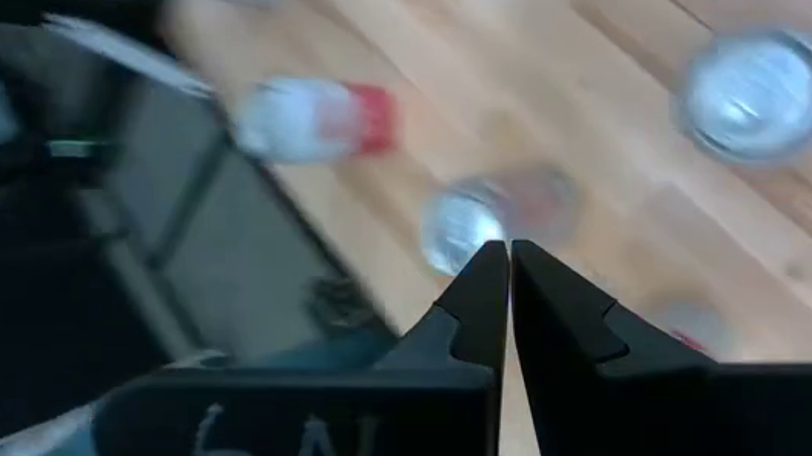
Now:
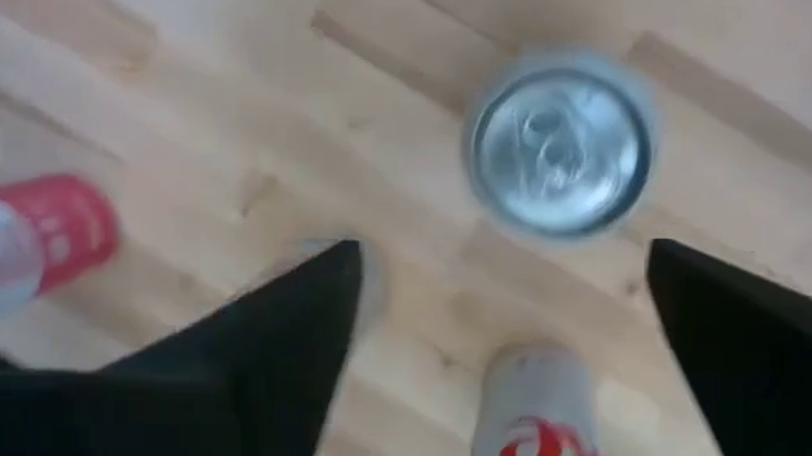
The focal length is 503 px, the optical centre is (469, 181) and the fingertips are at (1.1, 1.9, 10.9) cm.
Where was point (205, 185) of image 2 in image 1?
[460, 110]
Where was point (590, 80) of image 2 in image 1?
[795, 45]
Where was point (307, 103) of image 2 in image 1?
[551, 63]
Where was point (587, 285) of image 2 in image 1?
[754, 261]
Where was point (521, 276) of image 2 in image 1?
[694, 237]
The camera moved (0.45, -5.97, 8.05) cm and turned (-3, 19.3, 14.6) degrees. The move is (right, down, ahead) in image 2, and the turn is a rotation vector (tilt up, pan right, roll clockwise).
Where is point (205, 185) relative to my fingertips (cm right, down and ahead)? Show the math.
Same point in image 1: (460, 110)
Lens distortion: small
Corrected for the turn = (460, 110) rotated by (3, -19.3, -14.6) degrees = (260, 105)
Disparity in y = 105 - 185 = -80 px
Pixels from centre = 105 - 181 = -76 px
Depth = (focal length · move down - pixels from centre · move ahead) / disparity = (503 · (-5.97) - (-76) · 8.05) / (-80) = (-3002.91 - (-611.8)) / (-80) = -2391.11 / (-80) = 29.9 cm
Right of the camera = (x - centre x) · depth / focal length = (205 - 469) · 29.9 / 503 = -15.7 cm
Down from the camera = (y - centre y) · depth / focal length = (185 - 181) · 29.9 / 503 = 0.2 cm
Offset = (right, down, depth) - fingertips = (-15.7, 0.2, 29.9) - (1.1, 1.9, 10.9) = (-16.8, -1.7, 19.0) cm
Between the fingers? no
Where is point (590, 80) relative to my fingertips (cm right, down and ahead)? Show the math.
Same point in image 1: (795, 45)
Lens distortion: small
Corrected for the turn = (795, 45) rotated by (3, -19.3, -14.6) degrees = (555, -14)
Disparity in y = -14 - 80 = -94 px
Pixels from centre = -14 - 181 = -195 px
Depth = (focal length · move down - pixels from centre · move ahead) / disparity = (503 · (-5.97) - (-195) · 8.05) / (-94) = (-3002.91 - (-1569.75)) / (-94) = -1433.16 / (-94) = 15.2 cm
Right of the camera = (x - centre x) · depth / focal length = (590 - 469) · 15.2 / 503 = 3.7 cm
Down from the camera = (y - centre y) · depth / focal length = (80 - 181) · 15.2 / 503 = -3.1 cm
Offset = (right, down, depth) - fingertips = (3.7, -3.1, 15.2) - (1.1, 1.9, 10.9) = (2.6, -5.0, 4.3) cm
Between the fingers? no
